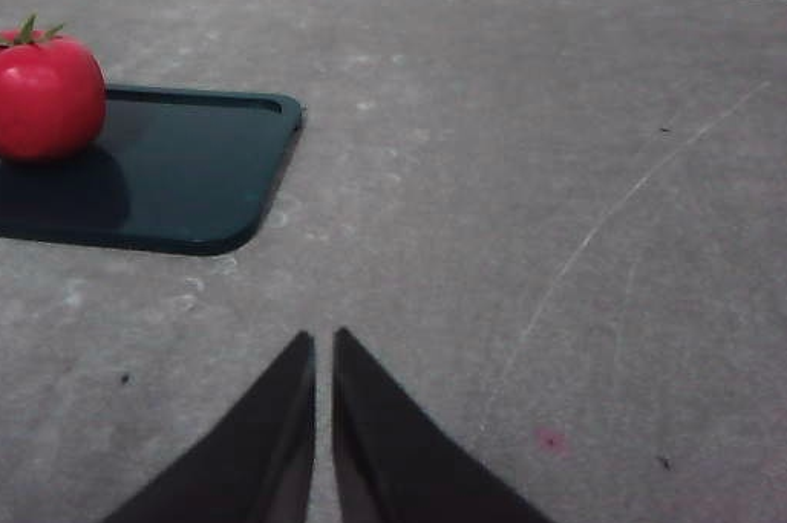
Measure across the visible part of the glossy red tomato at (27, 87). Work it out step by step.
Real span ~ 7.3 cm
Opposite edges: (16, 31), (41, 160)
Span in pixels = sqrt((41 - 16)**2 + (160 - 31)**2) = 131 px
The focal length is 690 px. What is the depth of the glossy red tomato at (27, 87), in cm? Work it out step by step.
Depth = focal length * real span / span in pixels = 690 * 7.3 / 131 = 38.5 cm
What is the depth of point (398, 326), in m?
0.29
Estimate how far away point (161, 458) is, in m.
0.24
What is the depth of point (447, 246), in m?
0.34
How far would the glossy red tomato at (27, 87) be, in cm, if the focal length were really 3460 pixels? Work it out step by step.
Depth = focal length * real span / span in pixels = 3460 * 7.3 / 131 = 192.8 cm
